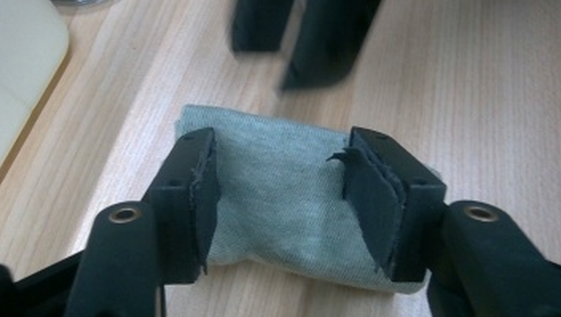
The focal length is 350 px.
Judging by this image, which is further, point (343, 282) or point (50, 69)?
point (50, 69)

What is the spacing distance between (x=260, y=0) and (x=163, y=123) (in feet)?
0.228

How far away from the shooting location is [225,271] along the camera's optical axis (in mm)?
119

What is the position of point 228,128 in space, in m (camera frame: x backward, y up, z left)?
(-0.098, 0.009, 0.015)

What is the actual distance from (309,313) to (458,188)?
68mm

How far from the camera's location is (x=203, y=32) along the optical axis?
0.166 m

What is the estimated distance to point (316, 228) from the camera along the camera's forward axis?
96 mm

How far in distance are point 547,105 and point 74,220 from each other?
18.7cm

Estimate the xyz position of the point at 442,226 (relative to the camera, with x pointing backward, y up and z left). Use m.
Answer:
(-0.073, -0.014, -0.033)

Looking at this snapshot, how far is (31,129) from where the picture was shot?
0.149 meters

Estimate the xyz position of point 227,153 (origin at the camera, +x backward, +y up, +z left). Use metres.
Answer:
(-0.098, 0.001, 0.015)

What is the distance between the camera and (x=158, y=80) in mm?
156

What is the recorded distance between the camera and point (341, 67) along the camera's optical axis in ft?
0.354

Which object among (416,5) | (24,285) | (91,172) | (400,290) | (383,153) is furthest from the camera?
(416,5)

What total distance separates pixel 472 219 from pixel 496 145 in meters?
0.077

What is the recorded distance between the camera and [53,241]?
127 millimetres

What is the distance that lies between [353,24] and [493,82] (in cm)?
7.8

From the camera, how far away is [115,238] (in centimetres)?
6.1

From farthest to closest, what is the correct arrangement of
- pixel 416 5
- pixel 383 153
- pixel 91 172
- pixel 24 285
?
pixel 416 5
pixel 91 172
pixel 383 153
pixel 24 285

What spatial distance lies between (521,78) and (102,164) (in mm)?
173

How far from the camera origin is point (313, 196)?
0.318 ft

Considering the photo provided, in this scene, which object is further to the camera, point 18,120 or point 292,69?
point 18,120

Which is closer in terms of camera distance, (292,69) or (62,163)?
(292,69)
